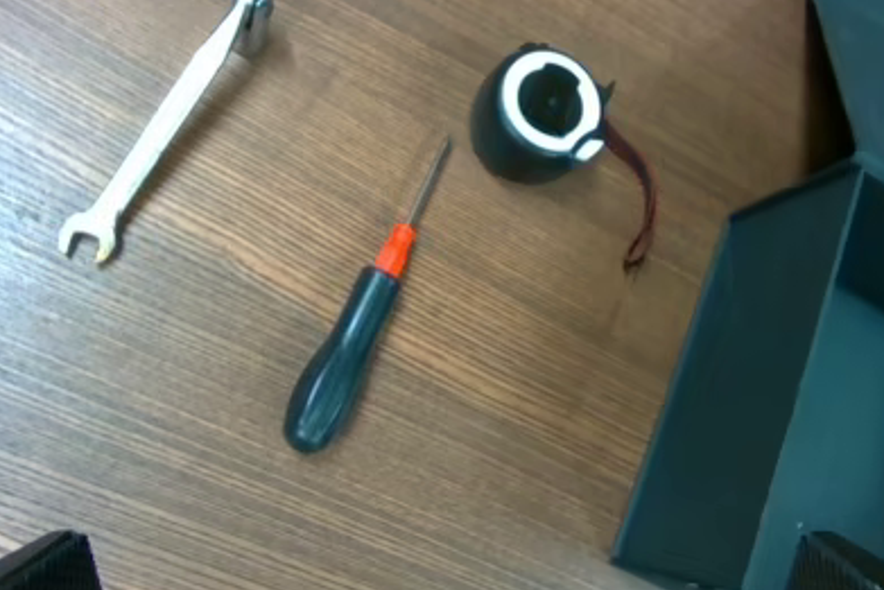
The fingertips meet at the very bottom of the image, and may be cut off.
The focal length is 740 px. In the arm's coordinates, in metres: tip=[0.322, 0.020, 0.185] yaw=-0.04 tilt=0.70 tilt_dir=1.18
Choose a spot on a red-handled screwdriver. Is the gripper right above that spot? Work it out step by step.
Red-handled screwdriver: pixel (328, 385)
Going straight down, the gripper lands at: (297, 489)
Error right in the image ≈ 0.008 m
Error up in the image ≈ 0.039 m
Image right, in the arm's axes = (cos(yaw), sin(yaw)) = (cos(-0.04), sin(-0.04)) = (0.999, -0.040)
Image up, in the arm's axes = (-sin(yaw), cos(yaw)) = (0.040, 0.999)
Move = error right × image right + error up × image up = 0.008 × (0.999, -0.040) + 0.039 × (0.040, 0.999) = (0.010, 0.039) m
Target = tip + move = (0.322, 0.020) + (0.010, 0.039) = (0.332, 0.059) m
Length of the move = √(0.010² + 0.039²) = 0.040 m
Lined up (within 0.02 m)? 0.040 ≥ 0.02, so no
